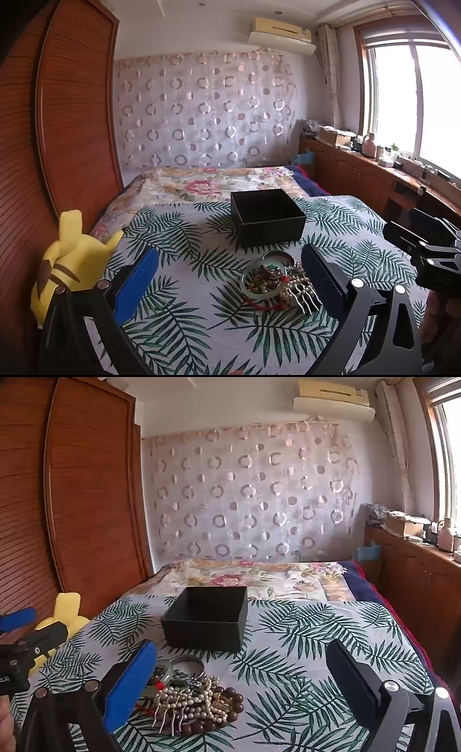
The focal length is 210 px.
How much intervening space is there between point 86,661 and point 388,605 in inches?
48.09

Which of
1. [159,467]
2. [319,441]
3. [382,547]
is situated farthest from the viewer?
[159,467]

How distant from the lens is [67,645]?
32.8cm

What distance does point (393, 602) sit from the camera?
1.34 meters

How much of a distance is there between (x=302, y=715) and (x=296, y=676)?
65mm

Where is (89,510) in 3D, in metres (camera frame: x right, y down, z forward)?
(-0.777, -0.316, 0.930)

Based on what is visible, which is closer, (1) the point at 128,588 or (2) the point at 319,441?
(1) the point at 128,588

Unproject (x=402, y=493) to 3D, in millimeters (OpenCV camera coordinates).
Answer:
(1659, -758, 1443)

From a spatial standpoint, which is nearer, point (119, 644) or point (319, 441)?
point (119, 644)

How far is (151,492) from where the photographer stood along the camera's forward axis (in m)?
2.24

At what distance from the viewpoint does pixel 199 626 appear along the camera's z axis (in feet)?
1.00

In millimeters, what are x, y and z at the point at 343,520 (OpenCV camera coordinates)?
(1188, -494, 1952)

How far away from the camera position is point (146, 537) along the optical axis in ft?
7.74

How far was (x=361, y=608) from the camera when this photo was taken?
14.98 inches

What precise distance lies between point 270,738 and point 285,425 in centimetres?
237.2

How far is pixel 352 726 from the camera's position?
0.15 meters

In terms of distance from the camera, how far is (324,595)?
1.02m

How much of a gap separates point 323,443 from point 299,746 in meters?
2.35

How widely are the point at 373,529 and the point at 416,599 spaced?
3.079 feet

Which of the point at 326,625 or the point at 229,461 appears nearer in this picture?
the point at 326,625

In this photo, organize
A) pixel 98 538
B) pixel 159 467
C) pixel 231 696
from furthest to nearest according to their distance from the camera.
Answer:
pixel 159 467 → pixel 98 538 → pixel 231 696

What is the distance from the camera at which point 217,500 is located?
216.8 centimetres

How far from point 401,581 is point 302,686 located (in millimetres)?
1619
